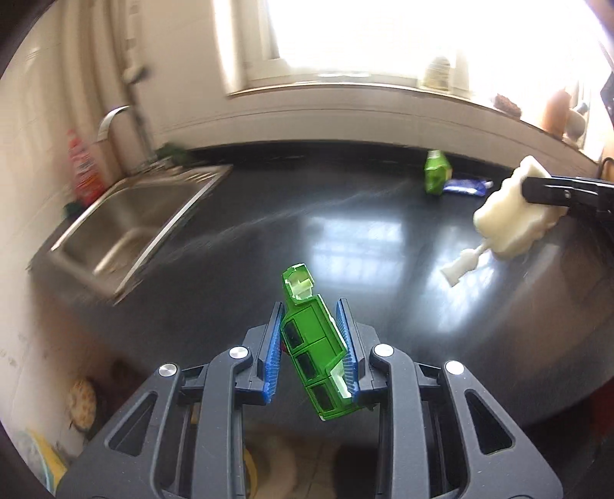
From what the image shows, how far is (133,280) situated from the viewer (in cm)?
27.3

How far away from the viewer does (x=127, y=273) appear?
0.913 ft

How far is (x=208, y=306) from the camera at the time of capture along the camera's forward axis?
24.2cm

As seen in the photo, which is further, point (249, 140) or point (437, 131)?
point (249, 140)

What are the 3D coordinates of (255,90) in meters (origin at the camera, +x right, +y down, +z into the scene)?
(-0.124, -0.368, 0.447)

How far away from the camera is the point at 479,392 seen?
1.90 inches

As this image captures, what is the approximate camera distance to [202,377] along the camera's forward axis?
0.07 m

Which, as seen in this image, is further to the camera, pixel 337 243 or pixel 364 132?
pixel 364 132

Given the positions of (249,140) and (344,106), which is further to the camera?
(249,140)

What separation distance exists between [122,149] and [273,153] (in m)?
0.58

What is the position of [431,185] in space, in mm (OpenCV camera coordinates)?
(222, -115, 376)

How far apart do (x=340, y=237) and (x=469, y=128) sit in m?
0.41

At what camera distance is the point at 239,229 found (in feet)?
1.12

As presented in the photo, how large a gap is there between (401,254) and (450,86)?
429 millimetres

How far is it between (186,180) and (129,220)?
28.9 cm

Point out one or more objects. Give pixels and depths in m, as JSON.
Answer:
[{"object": "green plastic case", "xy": [313, 342], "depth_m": 0.091}]

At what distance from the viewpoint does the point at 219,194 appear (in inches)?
16.91

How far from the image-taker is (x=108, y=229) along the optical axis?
523mm
